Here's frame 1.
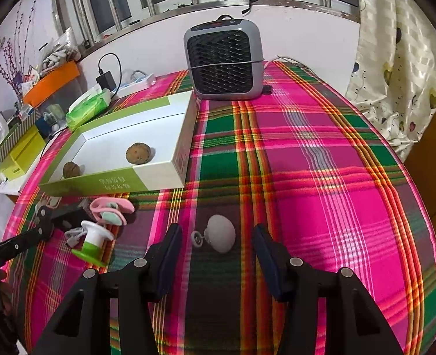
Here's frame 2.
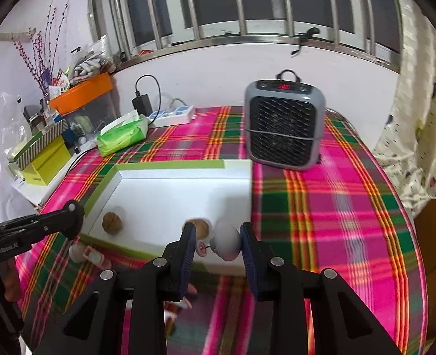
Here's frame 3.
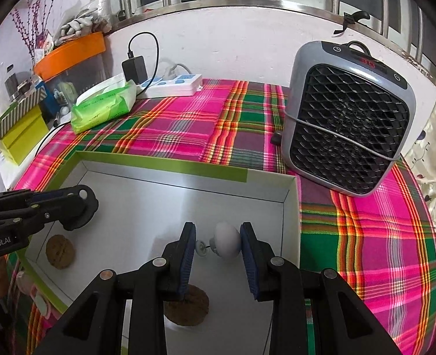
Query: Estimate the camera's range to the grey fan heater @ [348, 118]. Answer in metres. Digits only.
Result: 0.103
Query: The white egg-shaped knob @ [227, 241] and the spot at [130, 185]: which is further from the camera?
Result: spot at [130, 185]
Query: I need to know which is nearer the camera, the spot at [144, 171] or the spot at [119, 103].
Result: spot at [144, 171]
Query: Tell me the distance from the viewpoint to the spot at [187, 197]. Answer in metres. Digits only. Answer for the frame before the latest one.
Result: 0.252
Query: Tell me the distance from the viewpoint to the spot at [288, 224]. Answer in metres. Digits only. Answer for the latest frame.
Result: 0.120
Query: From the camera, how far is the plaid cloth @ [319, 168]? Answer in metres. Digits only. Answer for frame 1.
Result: 0.154
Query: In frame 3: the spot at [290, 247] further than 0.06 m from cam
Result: yep
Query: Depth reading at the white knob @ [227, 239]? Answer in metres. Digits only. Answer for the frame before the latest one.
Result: 0.106
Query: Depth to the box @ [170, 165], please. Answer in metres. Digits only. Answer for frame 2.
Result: 0.268
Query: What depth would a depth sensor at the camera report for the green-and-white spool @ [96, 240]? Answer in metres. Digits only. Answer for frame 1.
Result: 0.115
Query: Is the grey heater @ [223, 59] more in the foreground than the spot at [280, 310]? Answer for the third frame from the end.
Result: nope
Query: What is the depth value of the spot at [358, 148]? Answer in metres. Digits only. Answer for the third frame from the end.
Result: 0.163
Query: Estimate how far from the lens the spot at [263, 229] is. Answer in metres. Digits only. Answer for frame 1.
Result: 0.105
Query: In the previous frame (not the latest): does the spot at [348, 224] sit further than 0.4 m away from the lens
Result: nope
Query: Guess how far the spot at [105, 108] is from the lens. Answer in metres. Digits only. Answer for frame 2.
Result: 0.555
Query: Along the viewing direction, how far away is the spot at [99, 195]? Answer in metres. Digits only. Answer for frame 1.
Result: 0.176
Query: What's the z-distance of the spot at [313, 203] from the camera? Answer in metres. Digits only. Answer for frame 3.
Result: 0.150
